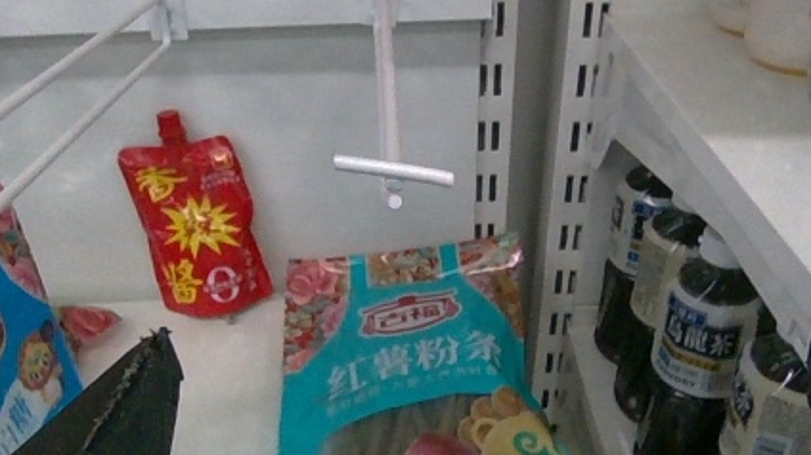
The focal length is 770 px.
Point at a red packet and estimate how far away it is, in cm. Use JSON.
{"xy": [186, 184], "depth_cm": 60.2}
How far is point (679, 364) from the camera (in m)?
0.498
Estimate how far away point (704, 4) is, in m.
0.572
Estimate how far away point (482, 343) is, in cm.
54.0
